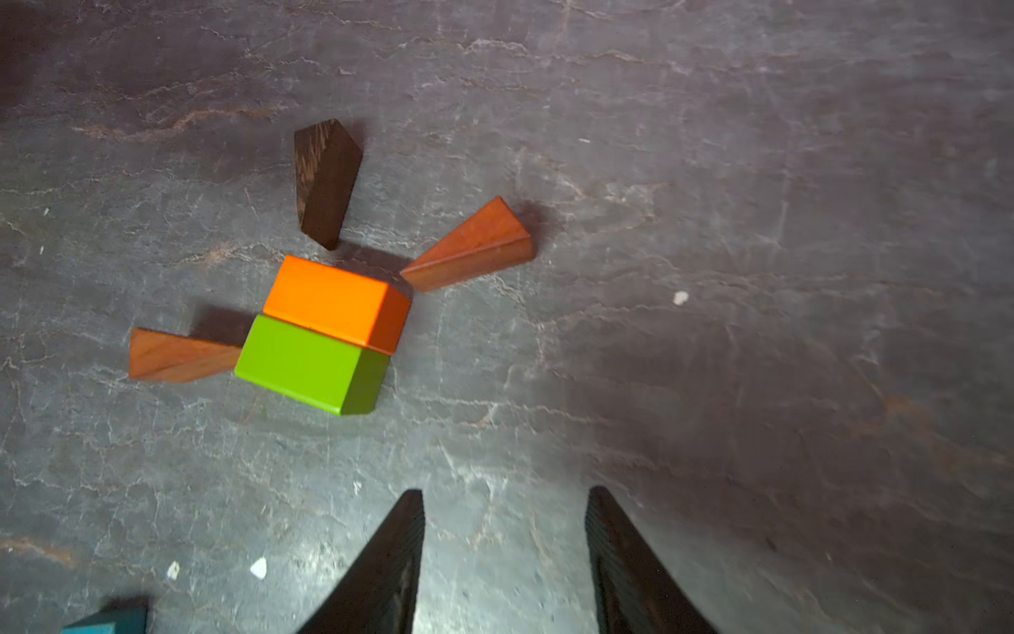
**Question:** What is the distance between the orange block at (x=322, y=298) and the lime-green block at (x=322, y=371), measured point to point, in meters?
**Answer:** Close to 0.033 meters.

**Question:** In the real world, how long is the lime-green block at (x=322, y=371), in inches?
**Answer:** Roughly 2.6 inches at its longest.

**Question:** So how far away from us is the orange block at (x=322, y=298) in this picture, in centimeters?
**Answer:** About 17.2 centimeters.

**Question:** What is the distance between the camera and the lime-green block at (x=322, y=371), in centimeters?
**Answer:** That's 16.3 centimeters.

